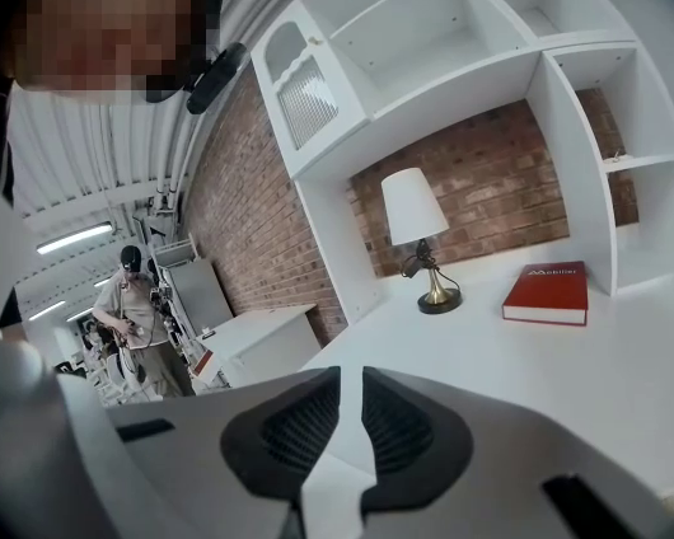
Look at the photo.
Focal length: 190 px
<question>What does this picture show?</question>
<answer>A wrist or gripper camera view of a white desk with shelves against a brick wall, holding a table lamp and a red book, with a person standing in the background.</answer>
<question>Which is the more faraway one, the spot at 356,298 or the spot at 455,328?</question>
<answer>Probably the spot at 356,298.</answer>
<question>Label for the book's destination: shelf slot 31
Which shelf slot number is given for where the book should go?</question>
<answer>Slot 31</answer>
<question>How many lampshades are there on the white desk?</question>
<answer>One</answer>
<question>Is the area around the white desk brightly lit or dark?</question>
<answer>Brightly lit</answer>
